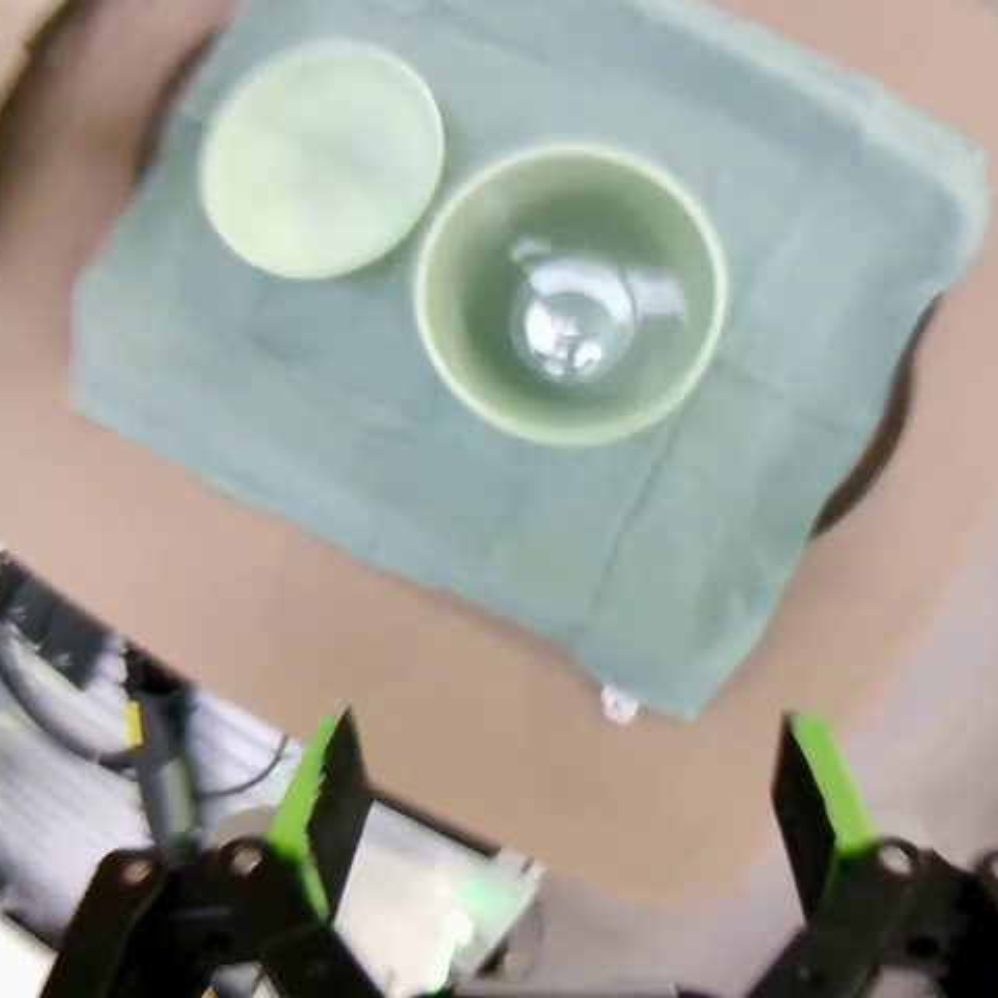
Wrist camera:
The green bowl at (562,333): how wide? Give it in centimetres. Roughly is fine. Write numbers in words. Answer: nine centimetres
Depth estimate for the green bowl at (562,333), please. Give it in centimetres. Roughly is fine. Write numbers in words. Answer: thirty-three centimetres
